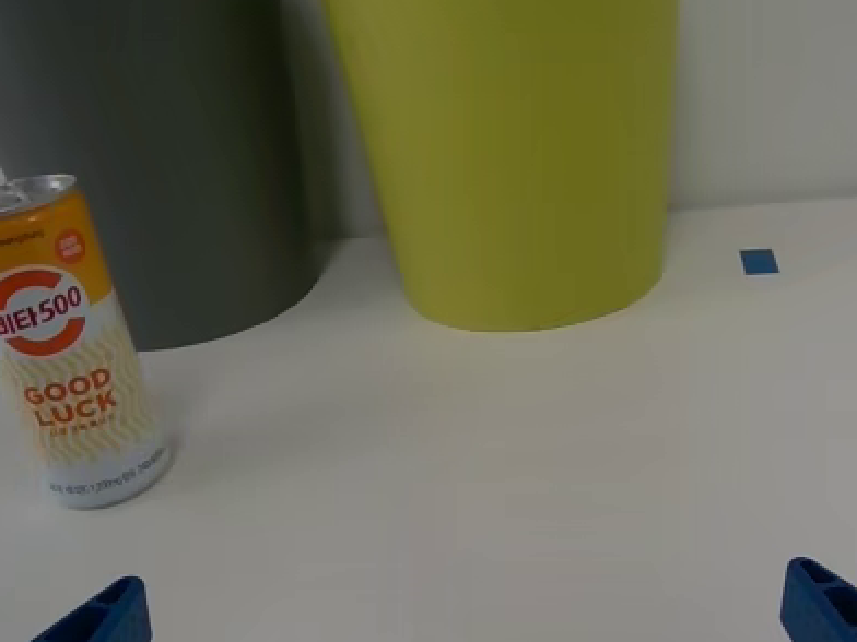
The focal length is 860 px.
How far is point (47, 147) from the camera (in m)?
0.441
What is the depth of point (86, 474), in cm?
35.6
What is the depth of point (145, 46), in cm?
42.7
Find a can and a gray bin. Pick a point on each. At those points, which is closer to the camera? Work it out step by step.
Can: pixel (38, 271), depth ≈ 32.0 cm
Gray bin: pixel (165, 73), depth ≈ 43.6 cm
Comparison: 32.0 < 43.6
Closer: can
